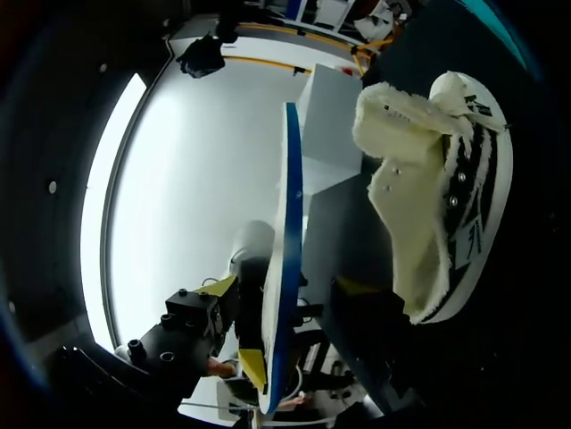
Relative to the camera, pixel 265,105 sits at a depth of 1.6m.
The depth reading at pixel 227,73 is 1.5m.
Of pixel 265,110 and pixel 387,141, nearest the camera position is pixel 387,141.
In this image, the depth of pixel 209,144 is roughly 1.5m.
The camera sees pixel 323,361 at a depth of 1.5m.
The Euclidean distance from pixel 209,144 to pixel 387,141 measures 1.7m.
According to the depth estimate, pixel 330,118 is 0.4m from the camera.
